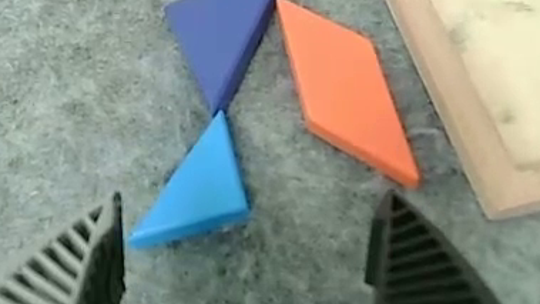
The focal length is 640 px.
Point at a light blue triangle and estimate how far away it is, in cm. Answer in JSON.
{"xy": [198, 184], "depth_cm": 18.1}
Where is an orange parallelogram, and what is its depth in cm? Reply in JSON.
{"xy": [346, 87], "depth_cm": 19.2}
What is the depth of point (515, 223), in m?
0.171
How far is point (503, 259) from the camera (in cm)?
16.7
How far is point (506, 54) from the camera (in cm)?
19.5
